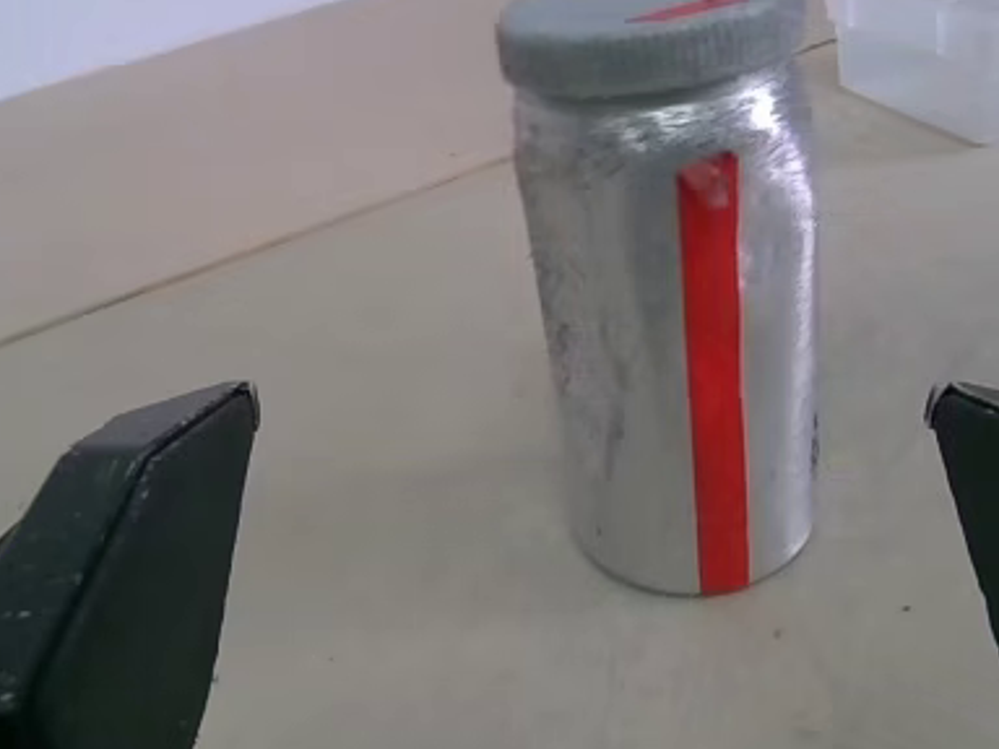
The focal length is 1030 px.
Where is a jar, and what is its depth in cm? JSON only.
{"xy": [680, 334], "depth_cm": 16.4}
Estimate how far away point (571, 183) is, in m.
0.159
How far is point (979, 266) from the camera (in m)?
0.272
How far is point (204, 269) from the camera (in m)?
0.356
